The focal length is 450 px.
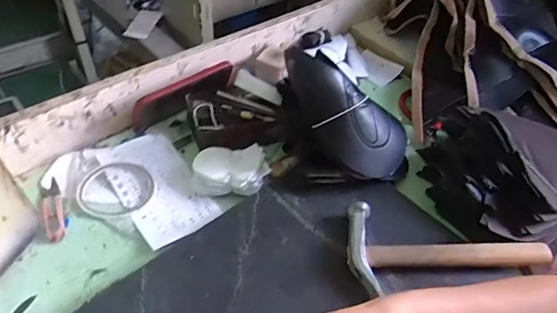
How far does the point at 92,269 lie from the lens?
508 millimetres

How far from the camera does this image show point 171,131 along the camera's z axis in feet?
2.161

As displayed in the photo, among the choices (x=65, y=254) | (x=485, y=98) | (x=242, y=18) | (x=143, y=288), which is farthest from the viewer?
(x=242, y=18)

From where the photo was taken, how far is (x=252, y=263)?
19.46 inches

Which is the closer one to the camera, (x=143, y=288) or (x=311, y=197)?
(x=143, y=288)

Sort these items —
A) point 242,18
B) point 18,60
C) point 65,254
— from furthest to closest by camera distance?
point 242,18 → point 18,60 → point 65,254

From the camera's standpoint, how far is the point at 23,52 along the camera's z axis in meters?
1.652

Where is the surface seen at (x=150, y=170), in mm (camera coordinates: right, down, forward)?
(-168, 18, 597)

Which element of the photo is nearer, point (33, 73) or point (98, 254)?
point (98, 254)

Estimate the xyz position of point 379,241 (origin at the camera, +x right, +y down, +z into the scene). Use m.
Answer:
(0.121, 0.101, 0.529)

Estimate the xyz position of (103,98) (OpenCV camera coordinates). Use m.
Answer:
(-0.231, -0.077, 0.601)

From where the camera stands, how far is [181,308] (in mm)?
456

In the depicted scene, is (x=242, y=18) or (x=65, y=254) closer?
(x=65, y=254)

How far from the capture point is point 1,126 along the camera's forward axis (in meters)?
0.542

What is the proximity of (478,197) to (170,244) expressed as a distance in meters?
0.372

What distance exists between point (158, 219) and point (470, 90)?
1.624 feet

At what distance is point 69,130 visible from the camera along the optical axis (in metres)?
0.598

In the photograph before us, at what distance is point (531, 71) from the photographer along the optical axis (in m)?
0.698

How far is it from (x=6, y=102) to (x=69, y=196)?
128.7cm

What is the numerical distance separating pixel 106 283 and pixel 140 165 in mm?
163

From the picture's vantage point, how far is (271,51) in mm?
744

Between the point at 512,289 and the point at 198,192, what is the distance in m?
0.378

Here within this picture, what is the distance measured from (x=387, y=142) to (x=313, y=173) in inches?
4.41
